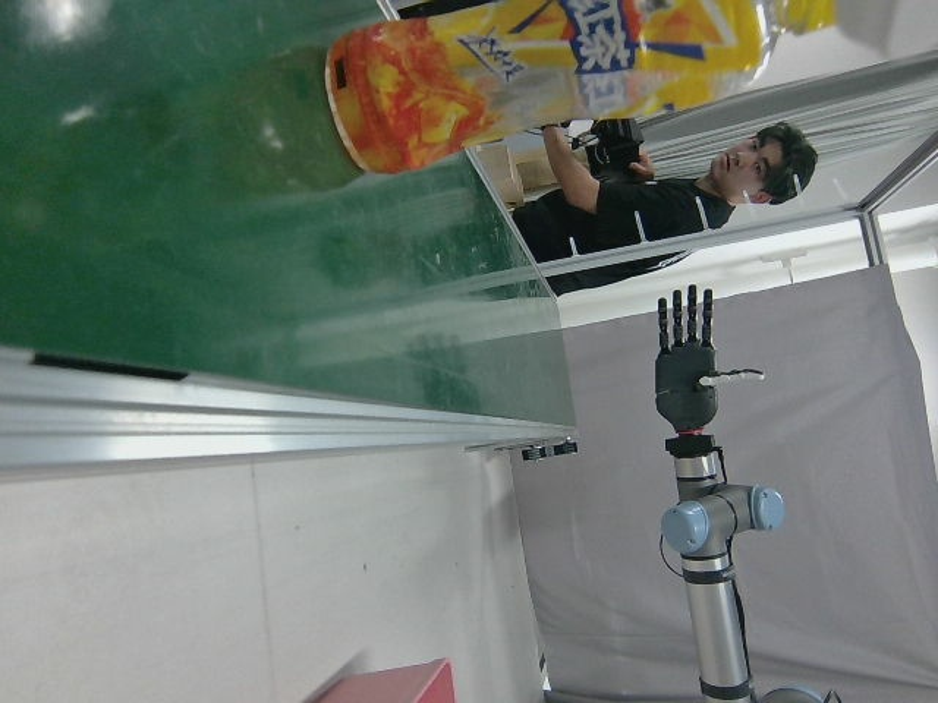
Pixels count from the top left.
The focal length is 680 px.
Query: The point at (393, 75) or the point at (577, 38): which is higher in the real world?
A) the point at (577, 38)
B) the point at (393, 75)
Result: A
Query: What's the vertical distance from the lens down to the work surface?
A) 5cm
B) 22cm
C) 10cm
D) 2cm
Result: C
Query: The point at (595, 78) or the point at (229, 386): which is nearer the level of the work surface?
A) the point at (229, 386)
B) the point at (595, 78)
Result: A
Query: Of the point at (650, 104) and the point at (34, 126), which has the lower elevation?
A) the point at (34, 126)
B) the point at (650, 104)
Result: A
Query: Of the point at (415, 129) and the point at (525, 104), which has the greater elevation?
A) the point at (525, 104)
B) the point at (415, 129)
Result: A
